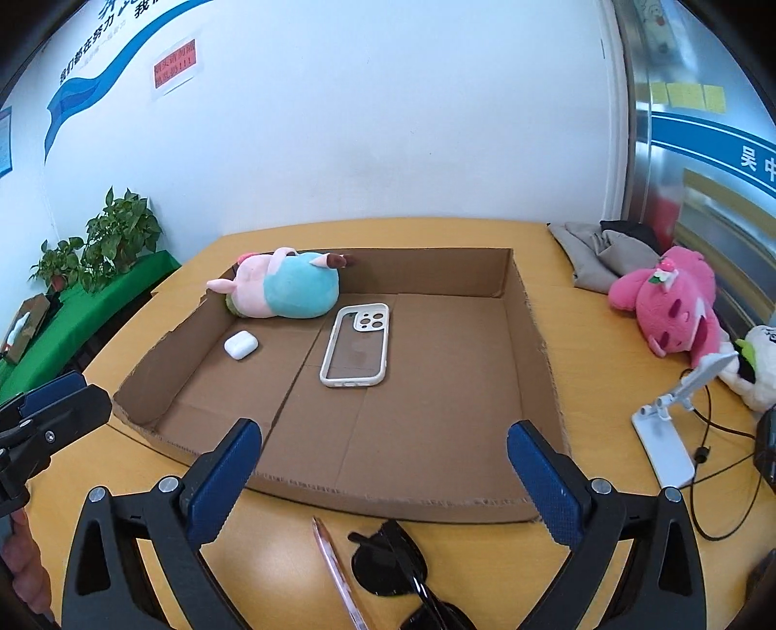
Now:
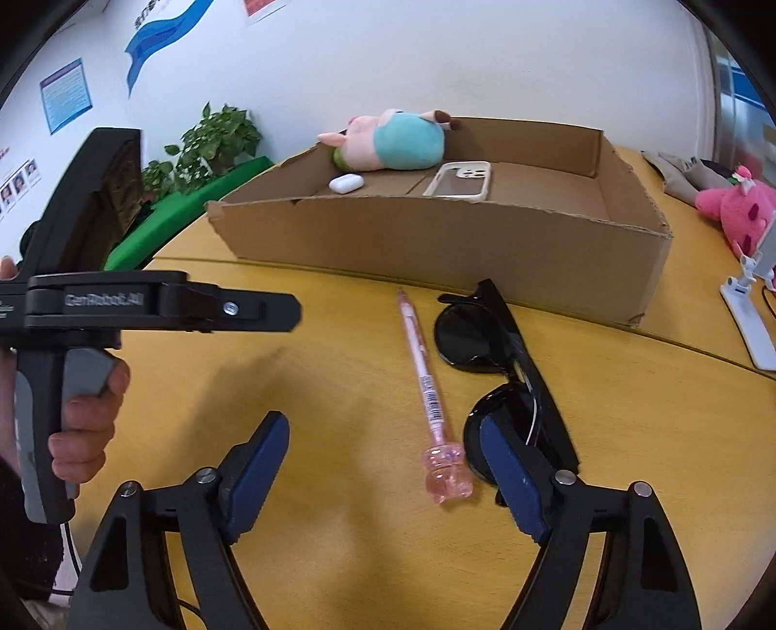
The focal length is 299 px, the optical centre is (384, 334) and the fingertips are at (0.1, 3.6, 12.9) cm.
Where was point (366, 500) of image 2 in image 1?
out of view
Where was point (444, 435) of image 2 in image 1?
out of view
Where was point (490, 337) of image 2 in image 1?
[402, 571]
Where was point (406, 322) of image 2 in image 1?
[328, 561]
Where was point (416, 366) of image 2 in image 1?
[345, 601]
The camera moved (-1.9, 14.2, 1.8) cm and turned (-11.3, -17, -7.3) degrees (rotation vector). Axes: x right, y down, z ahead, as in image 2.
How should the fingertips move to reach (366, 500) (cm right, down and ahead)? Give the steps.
In image 1: out of view, so can't triangulate
Depth by eye: about 13.6 cm
Right of the camera: about -0.9 cm
Down from the camera: about 8.5 cm
Offset = (right, down, depth) - fingertips = (-0.9, 8.5, 13.6) - (0.1, 3.6, 12.9) = (-1.0, 4.9, 0.7) cm
Is that point where the fingertips would close? no
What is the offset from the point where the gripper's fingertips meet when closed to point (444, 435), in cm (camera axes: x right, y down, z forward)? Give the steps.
In image 1: out of view, so can't triangulate
Depth by eye: about 14.2 cm
Right of the camera: about 3.0 cm
Down from the camera: about 5.1 cm
Offset = (right, down, depth) - fingertips = (3.0, 5.1, 14.2) - (0.1, 3.6, 12.9) = (2.9, 1.5, 1.3) cm
Is that point where the fingertips would close? maybe
